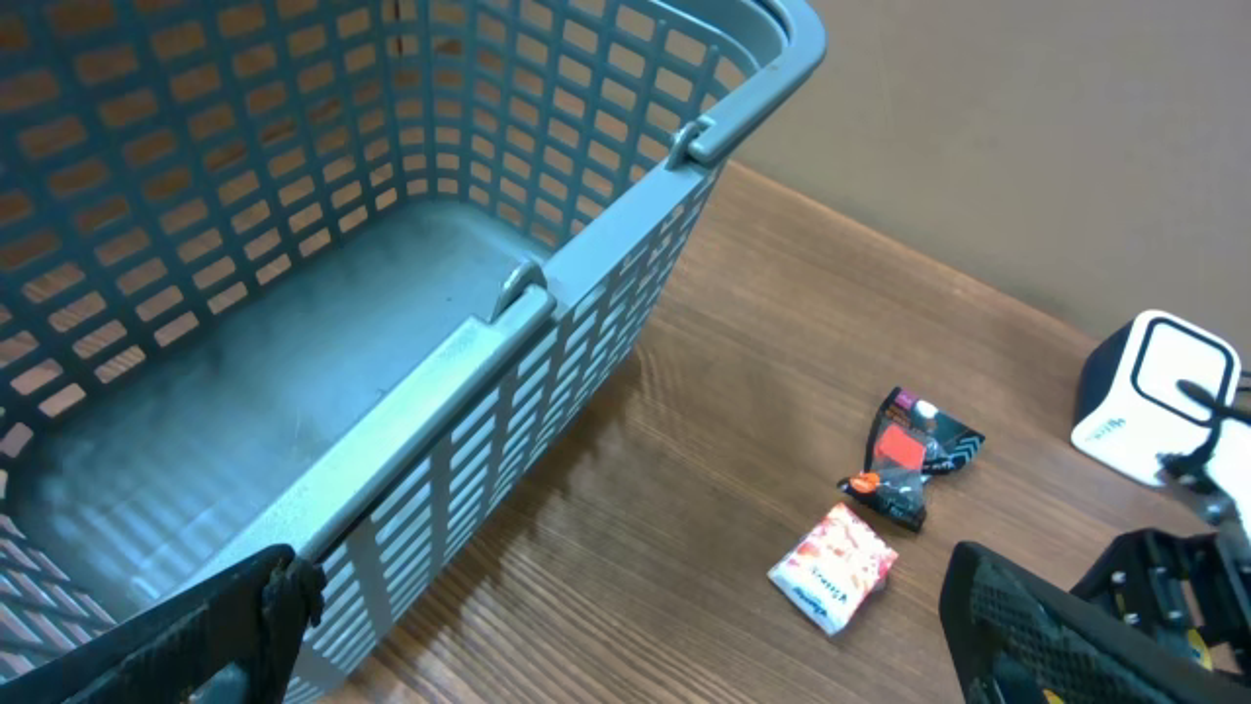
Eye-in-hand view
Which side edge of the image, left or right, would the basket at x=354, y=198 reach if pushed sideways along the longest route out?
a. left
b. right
b
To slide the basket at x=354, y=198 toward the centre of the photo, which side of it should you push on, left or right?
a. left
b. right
a
